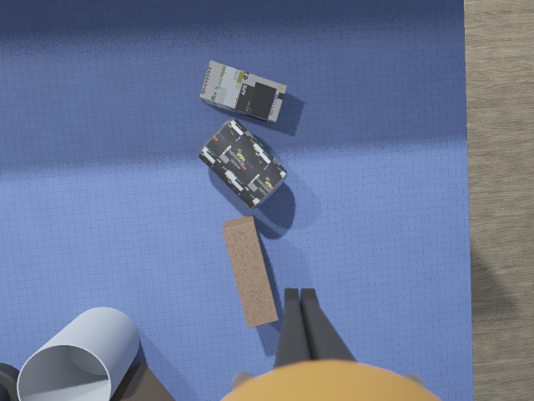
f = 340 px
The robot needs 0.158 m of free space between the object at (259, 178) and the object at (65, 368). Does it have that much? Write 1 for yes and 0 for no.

1

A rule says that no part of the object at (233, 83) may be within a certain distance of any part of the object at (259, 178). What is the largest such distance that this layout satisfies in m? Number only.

0.015

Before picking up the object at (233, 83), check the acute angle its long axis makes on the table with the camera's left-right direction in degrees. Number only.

17

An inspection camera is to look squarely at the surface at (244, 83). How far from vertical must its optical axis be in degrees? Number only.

0

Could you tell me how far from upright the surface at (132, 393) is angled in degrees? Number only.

0

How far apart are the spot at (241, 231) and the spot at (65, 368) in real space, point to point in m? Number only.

0.336

